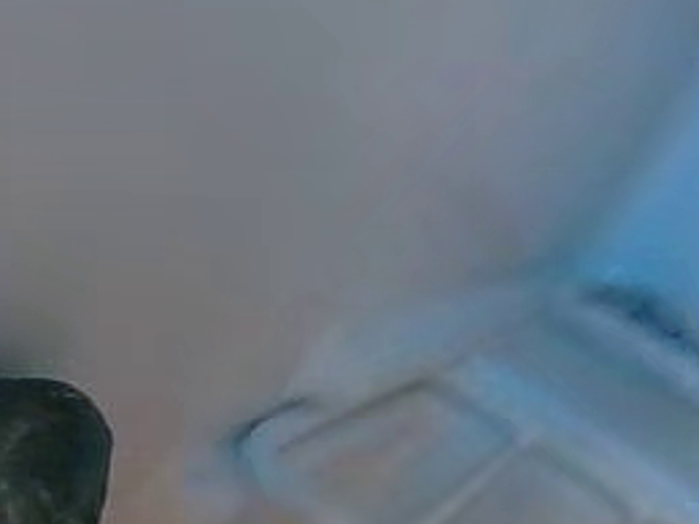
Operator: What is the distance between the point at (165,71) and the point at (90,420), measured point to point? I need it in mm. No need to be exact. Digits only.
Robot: 30
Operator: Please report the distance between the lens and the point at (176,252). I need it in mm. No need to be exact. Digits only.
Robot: 111
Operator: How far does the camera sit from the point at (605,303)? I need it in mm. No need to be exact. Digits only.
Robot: 322
